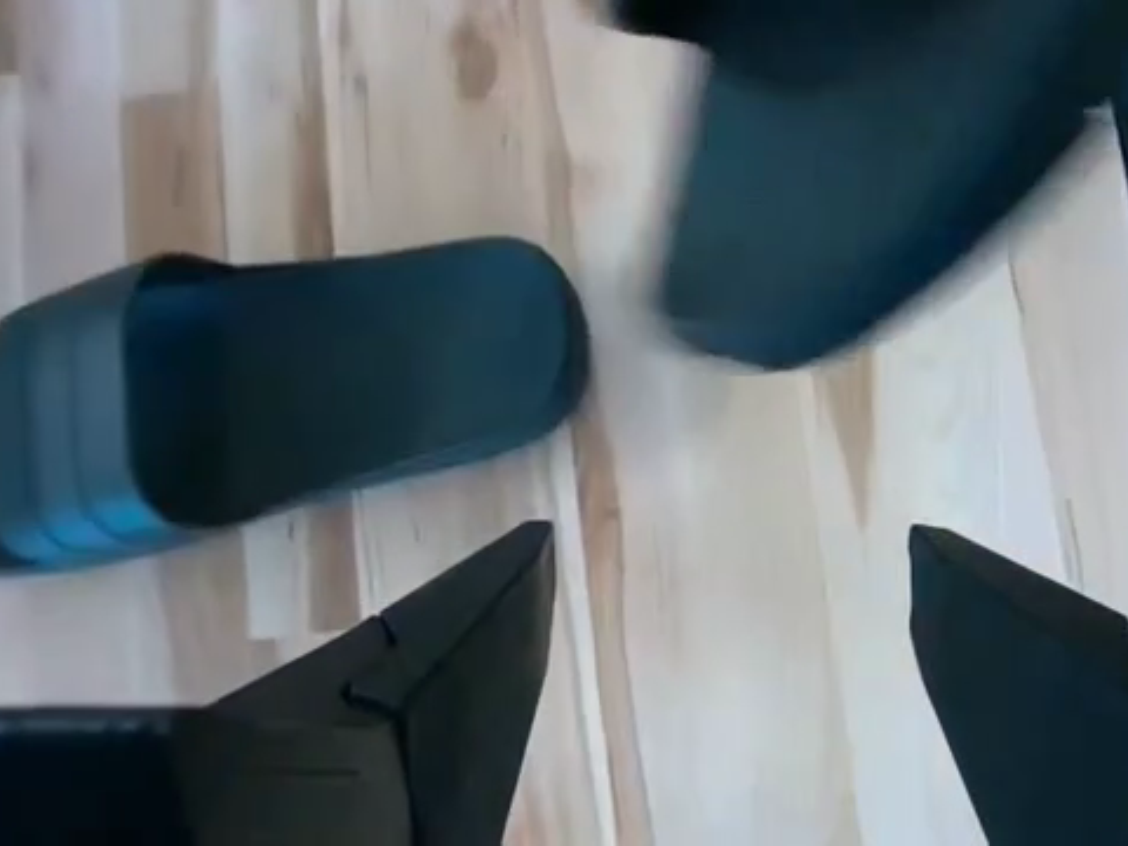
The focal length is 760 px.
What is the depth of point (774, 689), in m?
0.286
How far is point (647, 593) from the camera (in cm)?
29.2
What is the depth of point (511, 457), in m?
0.299
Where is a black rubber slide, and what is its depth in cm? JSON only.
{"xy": [203, 391], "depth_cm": 26.5}
